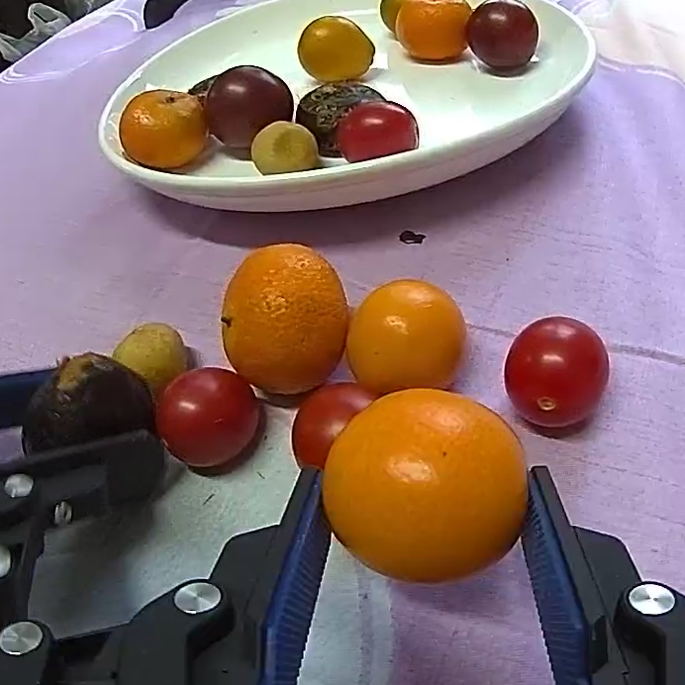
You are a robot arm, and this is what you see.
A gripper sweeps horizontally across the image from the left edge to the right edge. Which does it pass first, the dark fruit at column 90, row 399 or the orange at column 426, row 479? the dark fruit
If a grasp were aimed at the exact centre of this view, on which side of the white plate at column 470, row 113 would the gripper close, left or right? left
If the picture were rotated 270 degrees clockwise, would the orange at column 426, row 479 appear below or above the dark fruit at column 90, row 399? above
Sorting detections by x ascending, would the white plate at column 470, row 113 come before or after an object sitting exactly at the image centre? after
